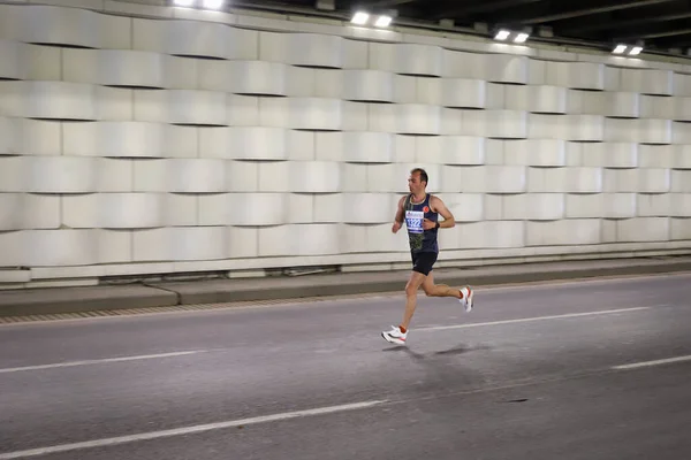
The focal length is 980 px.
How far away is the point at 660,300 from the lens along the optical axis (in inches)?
564

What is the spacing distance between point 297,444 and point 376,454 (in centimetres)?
55

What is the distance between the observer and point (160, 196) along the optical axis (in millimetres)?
14219

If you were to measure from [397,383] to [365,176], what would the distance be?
8206 millimetres

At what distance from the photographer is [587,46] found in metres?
18.8

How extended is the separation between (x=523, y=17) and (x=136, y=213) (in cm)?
755

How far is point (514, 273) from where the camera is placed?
659 inches

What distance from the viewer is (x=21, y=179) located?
1316cm

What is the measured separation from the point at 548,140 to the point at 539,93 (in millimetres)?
918

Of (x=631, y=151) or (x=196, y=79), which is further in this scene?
(x=631, y=151)

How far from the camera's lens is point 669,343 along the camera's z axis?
10.5m

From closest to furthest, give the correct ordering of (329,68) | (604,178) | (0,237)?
(0,237)
(329,68)
(604,178)

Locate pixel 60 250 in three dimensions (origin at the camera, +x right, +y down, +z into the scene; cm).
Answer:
(-394, 28, 1350)

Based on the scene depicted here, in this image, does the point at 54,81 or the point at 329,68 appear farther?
the point at 329,68

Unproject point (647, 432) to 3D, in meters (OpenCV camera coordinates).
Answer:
(2.09, 1.40, 6.74)

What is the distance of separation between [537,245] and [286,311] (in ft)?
23.4

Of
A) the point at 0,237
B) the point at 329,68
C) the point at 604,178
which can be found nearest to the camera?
the point at 0,237

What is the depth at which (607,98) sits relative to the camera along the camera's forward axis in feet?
62.8

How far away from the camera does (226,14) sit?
14.5 m

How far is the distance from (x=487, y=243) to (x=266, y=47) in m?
5.62

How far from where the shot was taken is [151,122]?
45.9 feet

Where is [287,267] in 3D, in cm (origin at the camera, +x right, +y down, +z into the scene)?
(-93, 60, 1561)

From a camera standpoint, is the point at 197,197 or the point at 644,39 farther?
the point at 644,39
